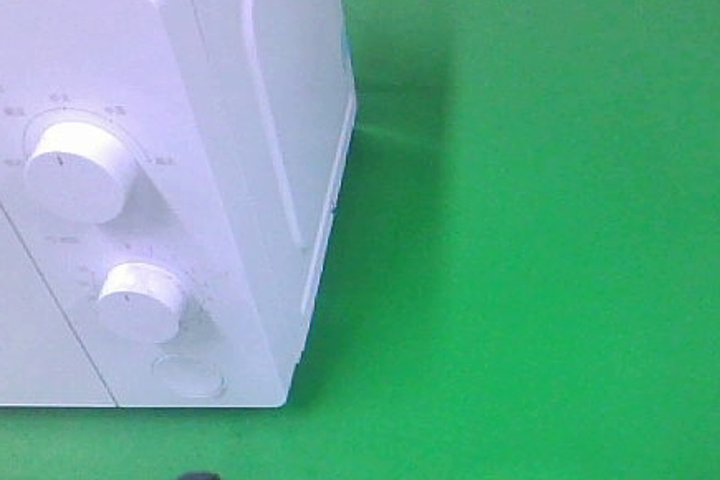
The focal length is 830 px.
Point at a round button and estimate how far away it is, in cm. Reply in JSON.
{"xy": [81, 172], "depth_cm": 30.4}
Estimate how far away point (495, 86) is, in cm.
63.6
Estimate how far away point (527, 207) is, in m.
0.546
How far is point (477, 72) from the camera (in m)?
0.650
